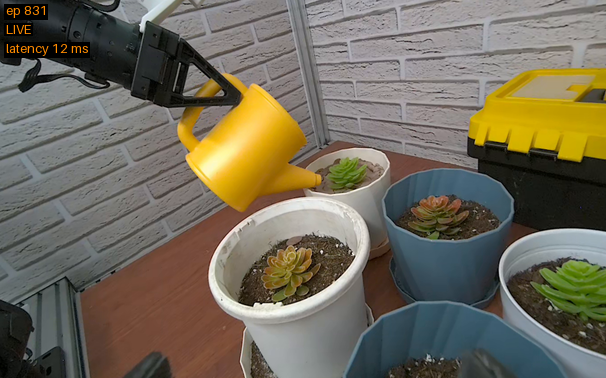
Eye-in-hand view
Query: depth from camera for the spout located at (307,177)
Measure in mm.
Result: 394 mm
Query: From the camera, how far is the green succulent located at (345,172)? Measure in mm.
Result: 454 mm
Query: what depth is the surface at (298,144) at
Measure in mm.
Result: 355 mm
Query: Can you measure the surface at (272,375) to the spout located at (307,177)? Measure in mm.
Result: 225 mm
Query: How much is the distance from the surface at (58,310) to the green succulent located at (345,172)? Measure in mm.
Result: 571 mm
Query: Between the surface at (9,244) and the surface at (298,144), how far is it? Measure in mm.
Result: 616 mm
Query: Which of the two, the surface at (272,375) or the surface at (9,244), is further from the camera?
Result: the surface at (9,244)
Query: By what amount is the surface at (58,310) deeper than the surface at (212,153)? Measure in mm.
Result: 230 mm
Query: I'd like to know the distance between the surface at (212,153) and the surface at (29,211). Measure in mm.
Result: 504 mm
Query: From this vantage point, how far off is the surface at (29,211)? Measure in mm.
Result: 601 mm
